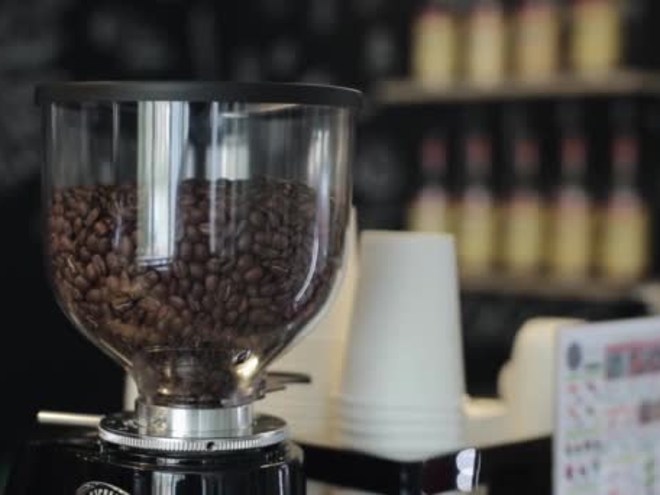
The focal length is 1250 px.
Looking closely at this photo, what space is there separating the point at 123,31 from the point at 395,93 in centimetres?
89

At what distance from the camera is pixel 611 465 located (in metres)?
1.20

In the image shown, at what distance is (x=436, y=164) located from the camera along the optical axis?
398cm

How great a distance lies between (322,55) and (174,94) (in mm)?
3469

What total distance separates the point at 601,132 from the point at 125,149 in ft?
9.61

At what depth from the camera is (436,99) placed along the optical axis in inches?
151

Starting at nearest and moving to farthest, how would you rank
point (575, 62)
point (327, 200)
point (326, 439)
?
point (327, 200) < point (326, 439) < point (575, 62)

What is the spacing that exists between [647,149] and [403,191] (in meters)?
0.89

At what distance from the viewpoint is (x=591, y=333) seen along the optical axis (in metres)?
1.15

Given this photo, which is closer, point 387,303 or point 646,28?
point 387,303

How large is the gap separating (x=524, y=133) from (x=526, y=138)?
0.02 m

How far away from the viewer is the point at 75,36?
3.87 metres

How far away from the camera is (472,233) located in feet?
12.1

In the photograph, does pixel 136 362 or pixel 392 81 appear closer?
pixel 136 362

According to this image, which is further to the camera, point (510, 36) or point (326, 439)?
point (510, 36)

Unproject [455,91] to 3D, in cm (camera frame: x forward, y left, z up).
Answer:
(376, -38, 47)

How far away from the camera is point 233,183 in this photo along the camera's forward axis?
0.92 m

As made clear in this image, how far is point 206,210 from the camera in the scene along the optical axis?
2.99ft

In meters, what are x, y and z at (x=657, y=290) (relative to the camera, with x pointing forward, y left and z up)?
(2.65, -0.70, -0.09)

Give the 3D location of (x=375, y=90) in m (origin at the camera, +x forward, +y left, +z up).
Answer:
(4.17, -0.15, 0.52)

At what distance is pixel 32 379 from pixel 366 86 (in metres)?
1.47

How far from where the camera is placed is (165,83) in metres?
0.90

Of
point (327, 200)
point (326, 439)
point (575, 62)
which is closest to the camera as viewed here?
point (327, 200)
